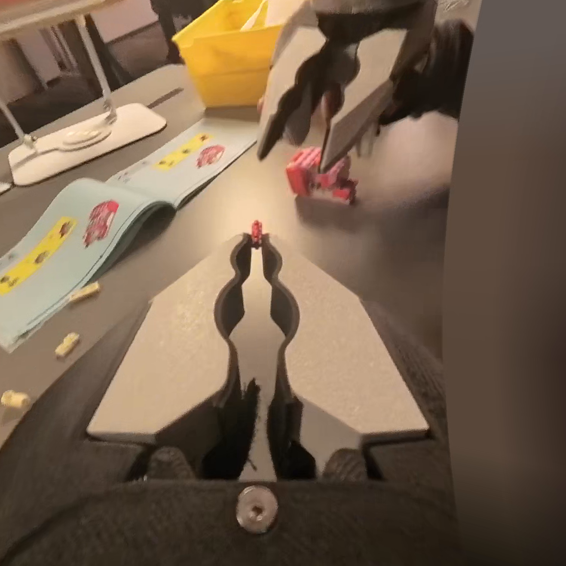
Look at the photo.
The camera is separated from the surface at (315, 90) by 24.2 centimetres.
Given the white flat-based stand at (90, 137) and the open pale-blue instruction booklet at (99, 253), the farther one from the lens is the white flat-based stand.
The surface at (358, 53) sits 21.0 centimetres from the camera.
Along the camera's viewing axis, the surface at (74, 16) is 41.9 centimetres out.
